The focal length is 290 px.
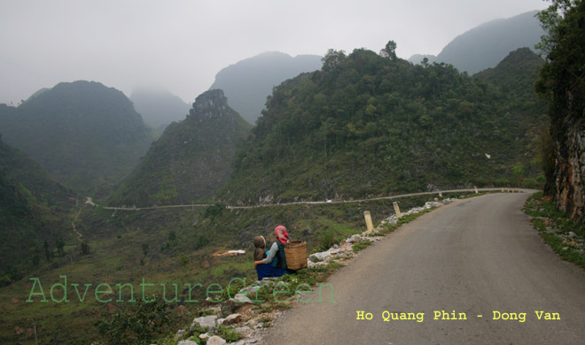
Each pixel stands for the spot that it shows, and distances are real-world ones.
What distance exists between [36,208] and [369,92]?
289 feet

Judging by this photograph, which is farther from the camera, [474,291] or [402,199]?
[402,199]

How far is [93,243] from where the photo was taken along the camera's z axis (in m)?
61.8

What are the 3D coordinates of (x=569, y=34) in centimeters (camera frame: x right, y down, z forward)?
(999, -497, 1051)

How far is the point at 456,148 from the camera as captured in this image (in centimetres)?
3962

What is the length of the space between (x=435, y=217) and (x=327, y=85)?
5369 centimetres

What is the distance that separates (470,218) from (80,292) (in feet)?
117

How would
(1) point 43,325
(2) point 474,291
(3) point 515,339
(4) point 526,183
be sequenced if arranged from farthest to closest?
1. (4) point 526,183
2. (1) point 43,325
3. (2) point 474,291
4. (3) point 515,339

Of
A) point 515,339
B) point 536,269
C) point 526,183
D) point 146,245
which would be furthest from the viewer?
point 146,245

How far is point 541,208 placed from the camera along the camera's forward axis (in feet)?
47.8

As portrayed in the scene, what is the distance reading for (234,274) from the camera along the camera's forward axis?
2259 cm

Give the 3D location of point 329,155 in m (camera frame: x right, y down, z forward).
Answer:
(6.27, -2.94, 49.66)

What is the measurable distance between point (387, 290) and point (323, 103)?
55644 millimetres

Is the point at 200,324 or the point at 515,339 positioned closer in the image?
the point at 515,339

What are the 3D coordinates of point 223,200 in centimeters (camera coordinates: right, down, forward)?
(-1487, 604, 6309)

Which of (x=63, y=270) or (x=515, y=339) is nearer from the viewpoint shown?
(x=515, y=339)

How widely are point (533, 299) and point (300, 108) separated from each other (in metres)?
60.6

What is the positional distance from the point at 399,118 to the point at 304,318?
155 feet

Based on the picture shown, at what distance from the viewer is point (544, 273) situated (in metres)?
5.93

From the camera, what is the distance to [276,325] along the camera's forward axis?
466 cm

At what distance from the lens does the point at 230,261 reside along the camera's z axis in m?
27.5

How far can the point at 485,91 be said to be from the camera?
48.6 m

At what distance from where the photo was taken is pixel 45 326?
20688 millimetres
